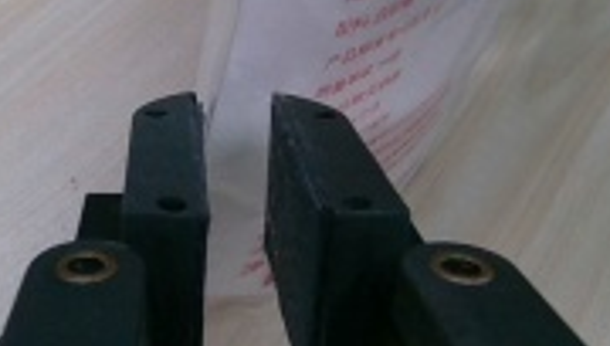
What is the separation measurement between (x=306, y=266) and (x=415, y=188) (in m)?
0.139

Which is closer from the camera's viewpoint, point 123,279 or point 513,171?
point 123,279

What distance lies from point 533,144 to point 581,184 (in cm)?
1.9

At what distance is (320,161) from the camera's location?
0.095 meters

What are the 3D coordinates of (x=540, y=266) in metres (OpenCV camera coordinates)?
(0.064, 0.026, 0.219)

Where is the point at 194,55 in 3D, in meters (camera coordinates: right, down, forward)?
(-0.036, -0.038, 0.236)

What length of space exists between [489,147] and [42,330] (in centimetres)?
19.7

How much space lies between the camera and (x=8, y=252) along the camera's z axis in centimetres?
18.1

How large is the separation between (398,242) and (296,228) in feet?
0.048

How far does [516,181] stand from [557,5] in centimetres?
9.3

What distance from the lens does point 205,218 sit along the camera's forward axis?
83 mm

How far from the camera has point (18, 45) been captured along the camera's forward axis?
221 mm

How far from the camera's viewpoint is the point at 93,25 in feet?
0.767

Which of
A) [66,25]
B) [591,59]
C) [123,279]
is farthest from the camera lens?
[591,59]

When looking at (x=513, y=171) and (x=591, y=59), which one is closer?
(x=513, y=171)

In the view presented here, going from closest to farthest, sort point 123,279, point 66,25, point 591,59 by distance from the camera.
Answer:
point 123,279
point 66,25
point 591,59

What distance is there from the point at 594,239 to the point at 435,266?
0.545 feet

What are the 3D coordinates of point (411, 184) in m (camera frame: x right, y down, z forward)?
(0.030, 0.003, 0.226)

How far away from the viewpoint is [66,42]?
0.227 m

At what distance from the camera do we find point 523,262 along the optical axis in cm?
21.9

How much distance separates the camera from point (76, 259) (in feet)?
0.245

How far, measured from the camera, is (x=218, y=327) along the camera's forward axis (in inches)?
7.24
